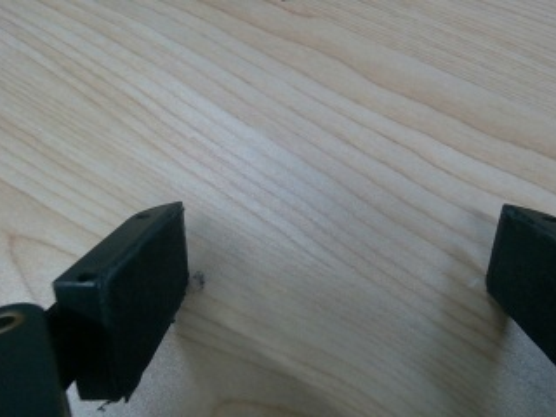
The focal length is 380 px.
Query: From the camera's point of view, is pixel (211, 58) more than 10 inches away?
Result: No.
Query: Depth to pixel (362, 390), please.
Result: Roughly 3.5 inches.
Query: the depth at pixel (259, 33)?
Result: Roughly 5.8 inches.
